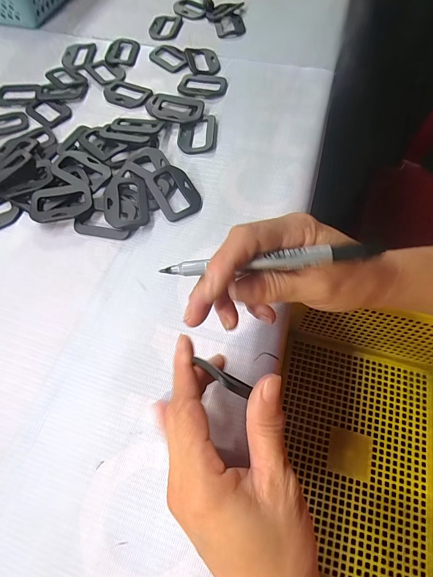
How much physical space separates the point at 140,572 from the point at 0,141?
449mm

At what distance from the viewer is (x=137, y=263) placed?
0.29m

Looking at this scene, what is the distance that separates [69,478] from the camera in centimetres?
21.6

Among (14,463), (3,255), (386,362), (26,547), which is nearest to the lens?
(26,547)

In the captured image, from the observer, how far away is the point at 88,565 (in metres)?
0.20

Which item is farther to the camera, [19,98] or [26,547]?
[19,98]

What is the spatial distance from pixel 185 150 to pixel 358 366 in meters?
0.34

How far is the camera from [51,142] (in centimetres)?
37.2

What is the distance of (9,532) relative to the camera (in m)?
0.20

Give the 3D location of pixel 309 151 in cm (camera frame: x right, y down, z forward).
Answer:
(10.2, -15.0, 34.3)

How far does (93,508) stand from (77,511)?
0.035 feet

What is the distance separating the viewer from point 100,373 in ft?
0.81

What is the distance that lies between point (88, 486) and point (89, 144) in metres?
0.33

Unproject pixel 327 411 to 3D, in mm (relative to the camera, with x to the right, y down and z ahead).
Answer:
(133, 148, 378)

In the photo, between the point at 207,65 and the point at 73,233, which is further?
the point at 207,65

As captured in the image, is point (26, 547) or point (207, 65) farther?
point (207, 65)

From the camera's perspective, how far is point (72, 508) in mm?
209

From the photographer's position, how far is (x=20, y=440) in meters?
0.23

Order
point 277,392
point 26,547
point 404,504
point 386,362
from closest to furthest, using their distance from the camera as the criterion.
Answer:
point 277,392 → point 26,547 → point 404,504 → point 386,362

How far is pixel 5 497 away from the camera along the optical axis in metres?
0.21

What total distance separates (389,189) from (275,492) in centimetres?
84.7

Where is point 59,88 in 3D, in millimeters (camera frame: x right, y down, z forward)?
(-203, -259, 409)

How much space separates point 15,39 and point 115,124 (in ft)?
0.96
